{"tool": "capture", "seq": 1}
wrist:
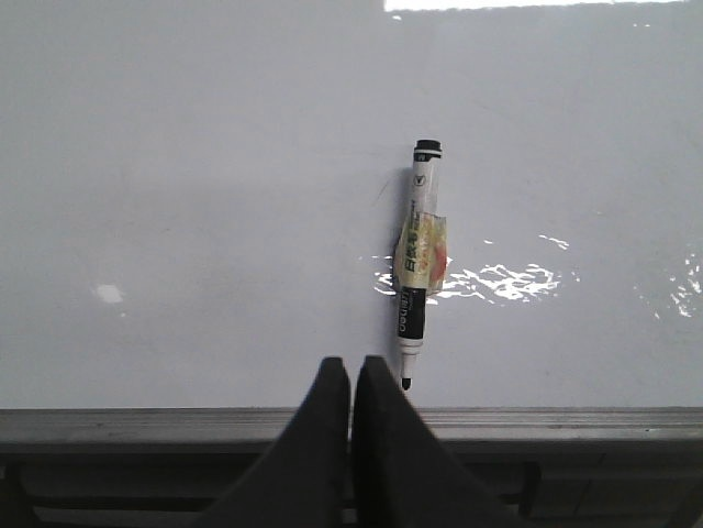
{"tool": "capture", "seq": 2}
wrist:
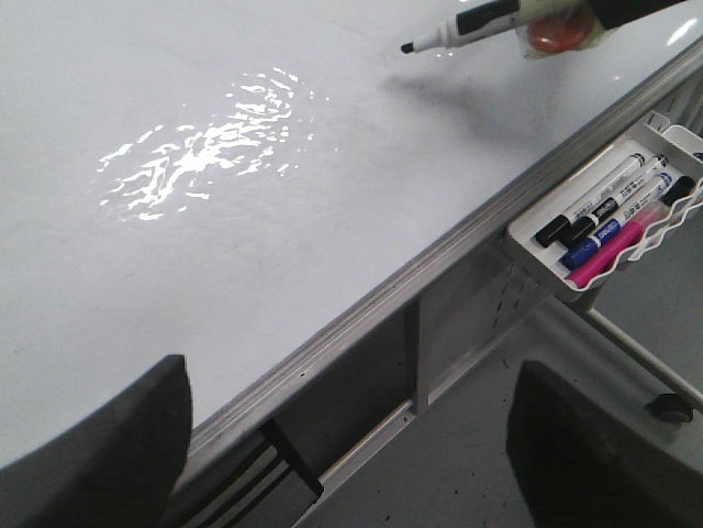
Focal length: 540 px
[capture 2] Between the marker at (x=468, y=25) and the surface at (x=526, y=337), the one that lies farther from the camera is the surface at (x=526, y=337).
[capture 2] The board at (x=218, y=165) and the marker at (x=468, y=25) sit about 130 mm from each other.
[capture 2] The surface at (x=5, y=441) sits 229 mm from the camera.
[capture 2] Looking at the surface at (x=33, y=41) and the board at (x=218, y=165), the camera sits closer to the surface at (x=33, y=41).
